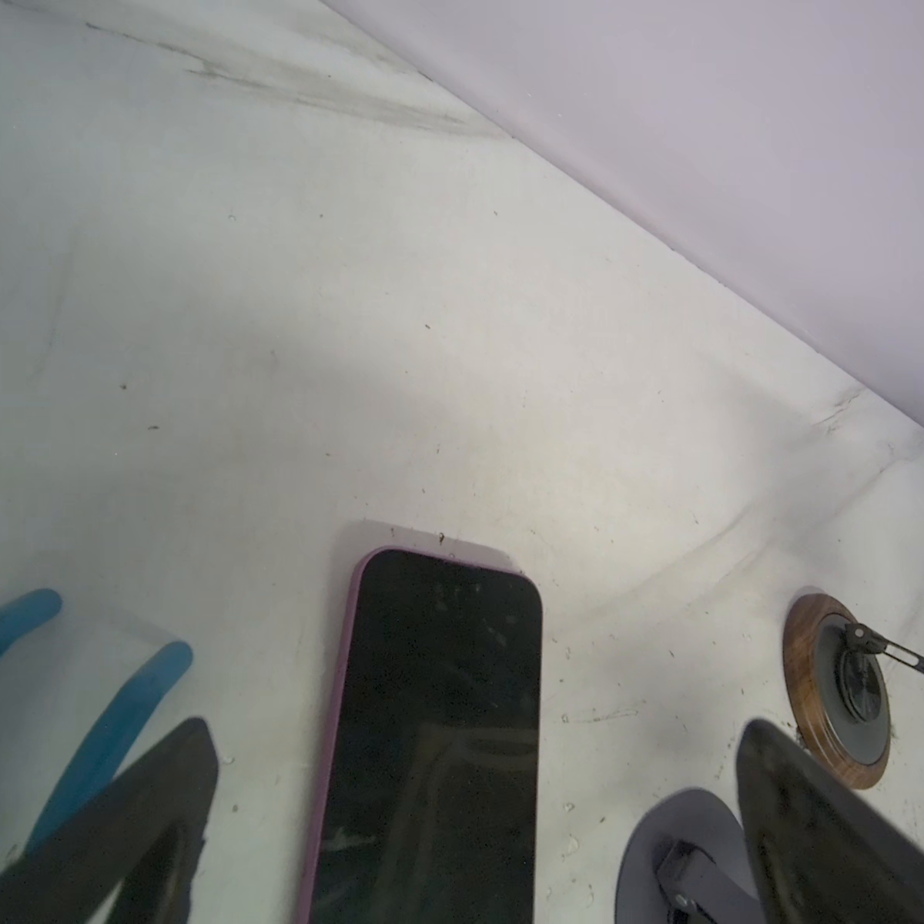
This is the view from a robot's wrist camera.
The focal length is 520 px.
Distance from the fingertips to the pink-cased phone: 3 inches.
